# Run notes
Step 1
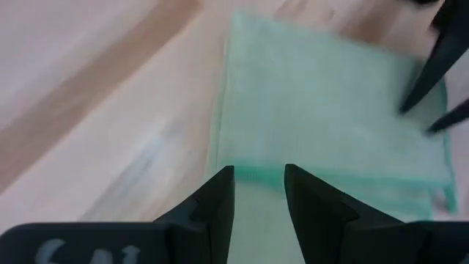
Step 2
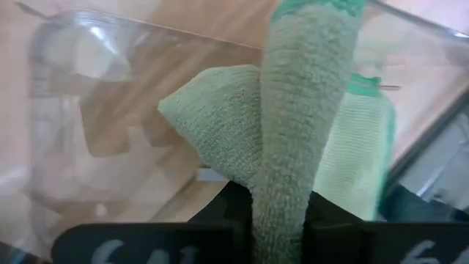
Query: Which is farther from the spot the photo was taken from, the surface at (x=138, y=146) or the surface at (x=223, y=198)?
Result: the surface at (x=138, y=146)
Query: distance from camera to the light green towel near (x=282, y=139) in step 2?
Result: around 0.072 m
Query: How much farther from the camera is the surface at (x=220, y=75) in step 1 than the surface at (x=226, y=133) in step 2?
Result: 0.094 m
